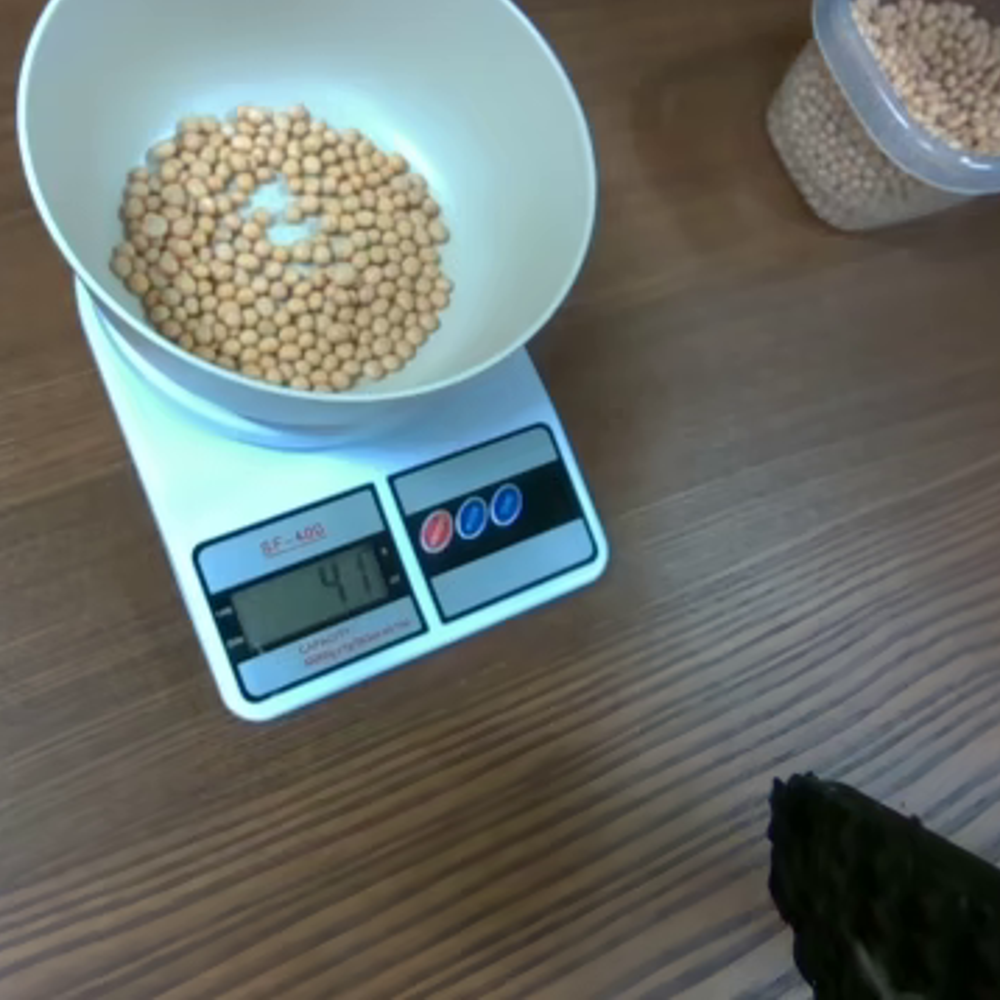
Would the gripper have to move left or right to meet the white bowl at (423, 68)? right
Ignoring left-right and up-down, how far ahead of the fingers along the tool axis is the scale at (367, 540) (centimeters)? No need to be exact. Leave out the unit. 21
how far away is the white bowl from the camera in this shot
Report lengths in centimeters. No need to be exact. Leave out the unit. 32
